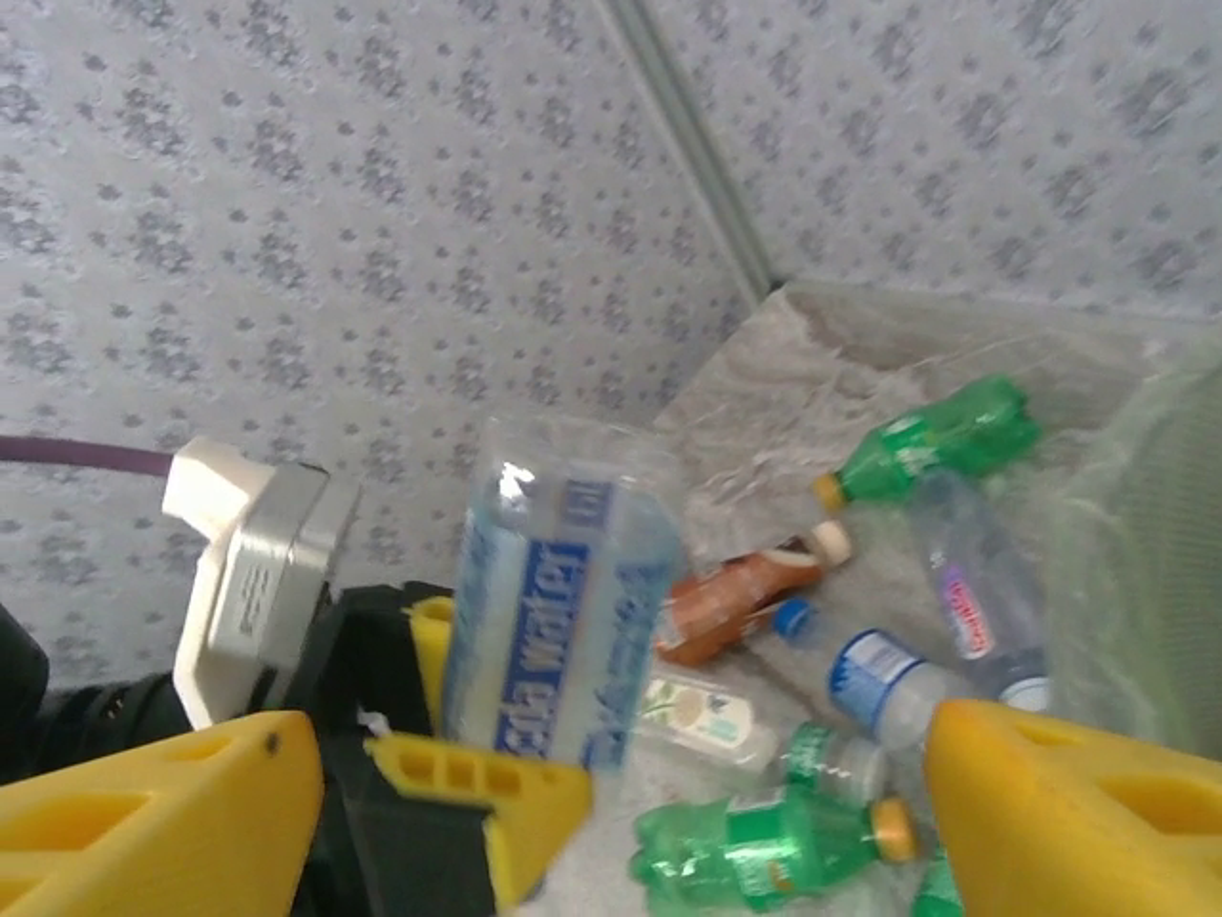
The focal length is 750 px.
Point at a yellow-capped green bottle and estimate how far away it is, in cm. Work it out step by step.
Position in the image: (978, 428)
Edge pixels: (824, 501), (1026, 406)
Apparent size = √((1026 − 824)² + (501 − 406)²) = 223 px
Physical size ≈ 15.4 cm
Distance = focal length × physical size / apparent size = 750 × 15.4 / 223 = 51.8 cm
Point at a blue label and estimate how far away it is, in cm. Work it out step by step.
Position in the image: (554, 583)
Edge pixels: (512, 643), (567, 653)
Apparent size = √((567 − 512)² + (653 − 643)²) = 56 px
Physical size ≈ 1.5 cm
Distance = focal length × physical size / apparent size = 750 × 1.5 / 56 = 20.1 cm
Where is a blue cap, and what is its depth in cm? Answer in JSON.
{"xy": [795, 612], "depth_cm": 50.8}
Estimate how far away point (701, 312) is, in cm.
89.2
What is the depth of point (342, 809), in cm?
18.6
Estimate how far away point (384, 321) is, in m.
0.69
